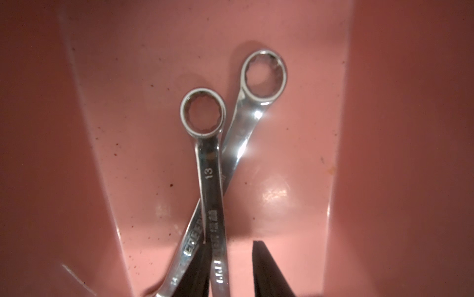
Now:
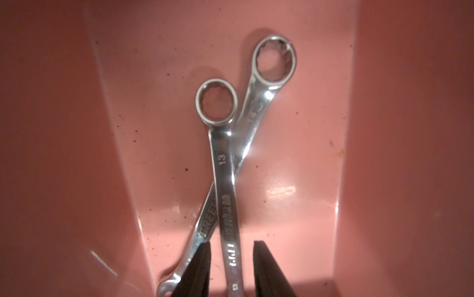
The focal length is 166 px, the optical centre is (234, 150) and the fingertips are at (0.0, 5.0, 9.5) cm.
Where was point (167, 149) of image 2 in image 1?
[151, 163]
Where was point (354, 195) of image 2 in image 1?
[345, 214]
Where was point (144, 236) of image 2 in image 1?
[125, 254]
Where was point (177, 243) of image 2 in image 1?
[161, 261]
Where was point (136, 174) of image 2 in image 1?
[117, 189]
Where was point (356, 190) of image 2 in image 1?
[347, 209]
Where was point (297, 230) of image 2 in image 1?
[286, 247]
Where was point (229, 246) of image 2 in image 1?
[216, 262]
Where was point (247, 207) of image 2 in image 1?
[235, 224]
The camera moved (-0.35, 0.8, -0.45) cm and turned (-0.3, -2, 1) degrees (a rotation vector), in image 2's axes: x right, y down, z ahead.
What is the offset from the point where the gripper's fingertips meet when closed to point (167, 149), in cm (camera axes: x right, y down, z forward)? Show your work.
In image 1: (151, 163)
Lens distortion: small
Corrected for the turn = (151, 163) rotated by (0.3, 2, -1) degrees = (158, 163)
Shift in y = 163 − 149 = 14 px
Pixels from centre = 163 − 150 = 13 px
Depth = (focal length × move down − pixels from centre × move ahead) / shift = (166 × 0.8 − 13 × (-0.45)) / 14 = (132.8 − (-5.85)) / 14 = 138.65 / 14 = 9.9 cm
Right of the camera = (x − centre x) × depth / focal length = (167 − 234) × 9.9 / 166 = -4.0 cm
Down from the camera = (y − centre y) × depth / focal length = (149 − 150) × 9.9 / 166 = -0.1 cm
From the fingertips = (right, down, depth) − fingertips = (-4.0, -0.1, 9.9) − (0.0, 5.0, 9.5) = (-4.0, -5.1, 0.4) cm
Between the fingers? no
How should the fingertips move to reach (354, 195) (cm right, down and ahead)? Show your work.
In image 1: (345, 214)
Lens distortion: small, but non-square pixels can throw off triangulation
Estimated depth ≈ 9.9 cm
Right of the camera ≈ 7.2 cm
Down from the camera ≈ 2.5 cm
From the fingertips = (right, down, depth) − fingertips = (7.2, 2.5, 9.9) − (0.0, 5.0, 9.5) = (7.2, -2.5, 0.4) cm
Between the fingers? no
